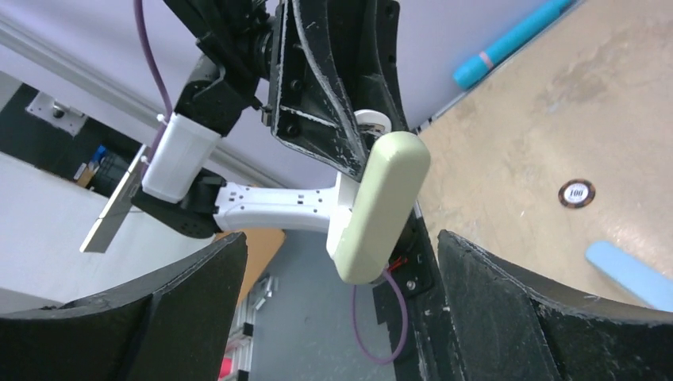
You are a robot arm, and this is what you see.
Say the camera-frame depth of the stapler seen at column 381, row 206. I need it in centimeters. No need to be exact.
17 centimeters

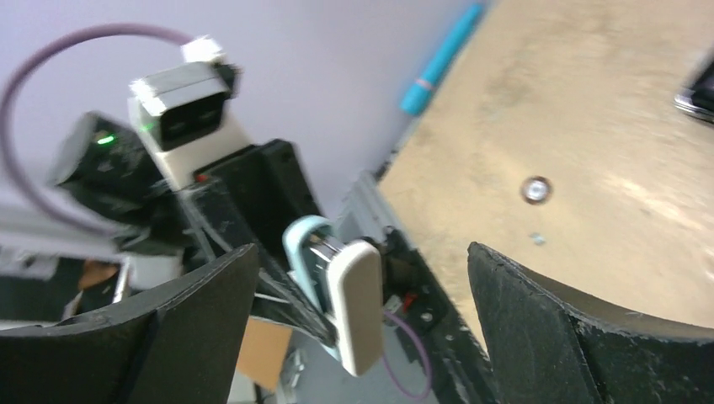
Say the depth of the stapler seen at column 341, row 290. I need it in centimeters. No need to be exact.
18 centimeters

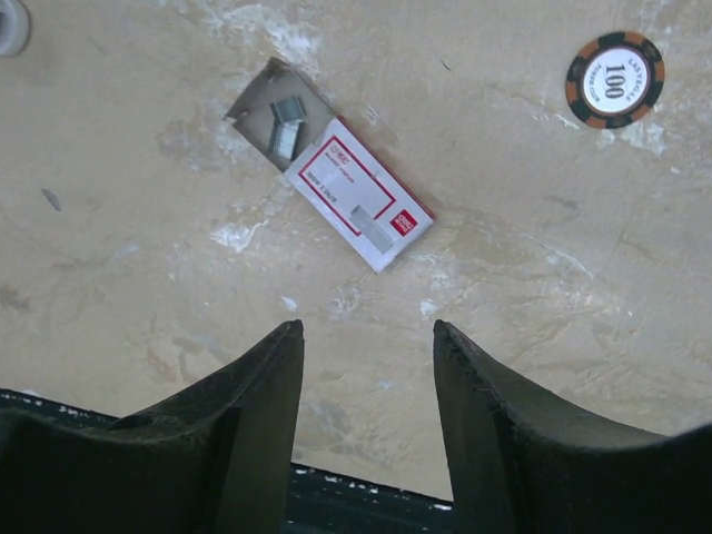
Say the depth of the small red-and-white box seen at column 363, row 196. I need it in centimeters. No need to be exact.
23 centimeters

